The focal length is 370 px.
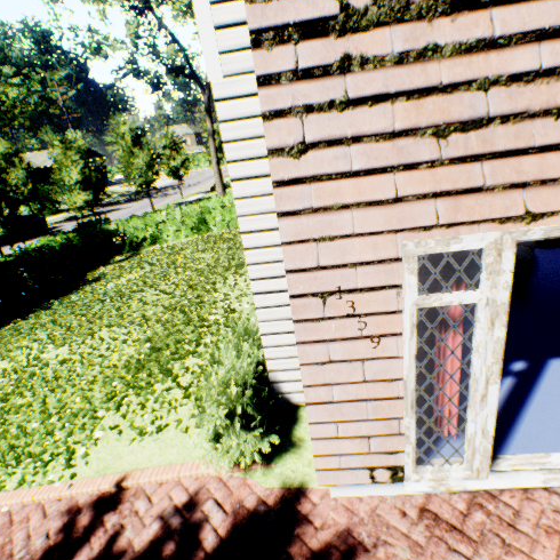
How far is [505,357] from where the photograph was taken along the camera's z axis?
4.62 metres

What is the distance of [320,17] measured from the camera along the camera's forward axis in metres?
2.01

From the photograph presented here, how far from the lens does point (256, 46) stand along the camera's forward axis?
6.87 ft

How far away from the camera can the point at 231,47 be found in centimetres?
312

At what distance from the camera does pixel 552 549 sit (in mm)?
2705

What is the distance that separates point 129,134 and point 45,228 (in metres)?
10.7

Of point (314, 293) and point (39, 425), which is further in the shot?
point (39, 425)

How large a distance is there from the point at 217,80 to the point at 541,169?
2549mm

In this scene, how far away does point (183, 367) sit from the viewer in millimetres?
5454

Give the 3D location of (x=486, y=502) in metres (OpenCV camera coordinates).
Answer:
(1.88, 2.03, 3.15)

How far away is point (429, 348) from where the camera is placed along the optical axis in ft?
9.98

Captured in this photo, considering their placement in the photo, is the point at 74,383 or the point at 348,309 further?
the point at 74,383

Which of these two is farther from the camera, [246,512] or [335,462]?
[246,512]

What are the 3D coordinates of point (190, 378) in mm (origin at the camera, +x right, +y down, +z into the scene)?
(-1346, 1503, 5507)

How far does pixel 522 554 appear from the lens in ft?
8.90

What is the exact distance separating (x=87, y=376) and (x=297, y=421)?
188 inches

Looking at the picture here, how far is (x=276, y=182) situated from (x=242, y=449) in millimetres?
2702

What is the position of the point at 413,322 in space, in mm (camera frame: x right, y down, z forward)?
(990, 322, 2658)

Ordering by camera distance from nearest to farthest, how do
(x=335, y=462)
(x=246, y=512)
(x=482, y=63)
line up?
(x=482, y=63) → (x=335, y=462) → (x=246, y=512)

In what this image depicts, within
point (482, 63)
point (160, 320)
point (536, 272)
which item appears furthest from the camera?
point (160, 320)

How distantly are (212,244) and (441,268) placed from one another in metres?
13.0

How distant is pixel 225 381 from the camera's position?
4.05 meters

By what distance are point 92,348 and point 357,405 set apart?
23.1ft
